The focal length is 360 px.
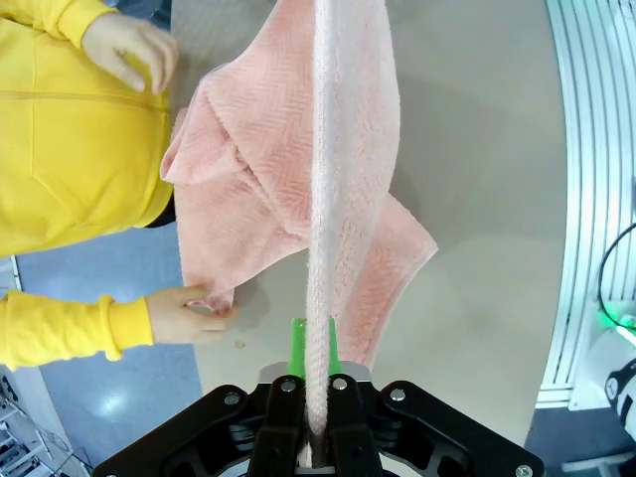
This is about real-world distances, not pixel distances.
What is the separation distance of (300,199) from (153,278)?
1544 mm

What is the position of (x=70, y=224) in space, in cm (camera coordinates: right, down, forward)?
(-34.3, -2.8, 41.8)

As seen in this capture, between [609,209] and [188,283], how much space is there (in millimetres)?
756

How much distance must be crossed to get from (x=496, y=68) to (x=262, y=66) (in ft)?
1.012

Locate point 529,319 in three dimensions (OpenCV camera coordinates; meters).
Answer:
(0.300, 0.106, 0.444)

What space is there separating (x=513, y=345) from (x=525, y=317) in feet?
0.150

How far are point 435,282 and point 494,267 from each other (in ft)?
0.276

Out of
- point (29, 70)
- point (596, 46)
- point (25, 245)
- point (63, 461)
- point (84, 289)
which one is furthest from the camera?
point (63, 461)

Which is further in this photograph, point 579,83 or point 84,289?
point 84,289

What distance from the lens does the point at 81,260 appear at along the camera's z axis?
1.912 m

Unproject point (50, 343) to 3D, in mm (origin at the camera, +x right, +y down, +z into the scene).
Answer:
(-360, 133, 379)

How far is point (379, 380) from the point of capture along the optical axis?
1.732ft

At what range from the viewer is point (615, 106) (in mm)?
451

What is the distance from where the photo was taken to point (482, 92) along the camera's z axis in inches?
16.07

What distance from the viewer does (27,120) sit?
12.33 inches

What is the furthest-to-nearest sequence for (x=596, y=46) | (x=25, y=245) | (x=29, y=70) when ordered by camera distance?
(x=596, y=46) > (x=25, y=245) > (x=29, y=70)

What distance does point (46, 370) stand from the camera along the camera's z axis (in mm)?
2375

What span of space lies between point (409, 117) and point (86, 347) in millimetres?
530

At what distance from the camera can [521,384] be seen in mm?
462

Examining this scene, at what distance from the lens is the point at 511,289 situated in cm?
44.5

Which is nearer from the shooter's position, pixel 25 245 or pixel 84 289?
pixel 25 245

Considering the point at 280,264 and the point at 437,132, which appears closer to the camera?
the point at 437,132

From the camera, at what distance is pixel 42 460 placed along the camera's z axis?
9.345 ft
